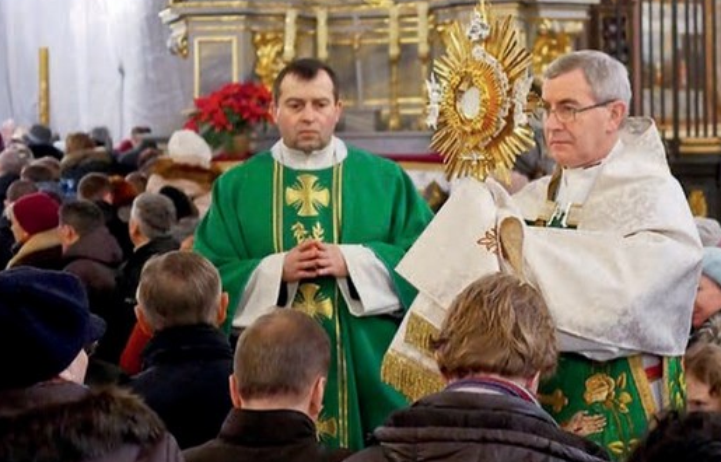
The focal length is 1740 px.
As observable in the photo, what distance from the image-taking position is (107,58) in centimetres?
1853

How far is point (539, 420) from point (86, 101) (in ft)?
53.3

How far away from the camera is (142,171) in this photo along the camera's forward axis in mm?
10418

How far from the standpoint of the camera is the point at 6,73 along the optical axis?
69.5ft

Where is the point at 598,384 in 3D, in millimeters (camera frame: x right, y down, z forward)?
(622, 400, 4542)

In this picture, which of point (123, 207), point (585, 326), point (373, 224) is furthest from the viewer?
point (123, 207)

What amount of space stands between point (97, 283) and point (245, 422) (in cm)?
343

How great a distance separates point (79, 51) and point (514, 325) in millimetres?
16386

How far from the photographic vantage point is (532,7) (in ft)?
37.8

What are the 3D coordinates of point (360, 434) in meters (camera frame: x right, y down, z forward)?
(0.00, 0.64, 5.51)

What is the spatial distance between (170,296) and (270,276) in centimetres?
72

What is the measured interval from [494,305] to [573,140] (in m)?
1.05

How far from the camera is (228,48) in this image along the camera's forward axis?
1197 cm

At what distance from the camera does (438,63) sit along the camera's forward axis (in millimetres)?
4843

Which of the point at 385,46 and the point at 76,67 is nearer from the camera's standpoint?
the point at 385,46

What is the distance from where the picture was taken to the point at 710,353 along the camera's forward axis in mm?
4538

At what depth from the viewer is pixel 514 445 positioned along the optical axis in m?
3.33

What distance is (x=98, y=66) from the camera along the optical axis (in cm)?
1879

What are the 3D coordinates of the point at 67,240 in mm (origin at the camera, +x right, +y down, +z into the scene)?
(-1244, 39, 7423)

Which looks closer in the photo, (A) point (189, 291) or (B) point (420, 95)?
(A) point (189, 291)

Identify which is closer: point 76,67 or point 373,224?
point 373,224

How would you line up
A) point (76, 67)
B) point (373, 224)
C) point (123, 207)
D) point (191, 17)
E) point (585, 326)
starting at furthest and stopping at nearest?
point (76, 67) > point (191, 17) > point (123, 207) > point (373, 224) > point (585, 326)

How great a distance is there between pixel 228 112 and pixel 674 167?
12.6ft
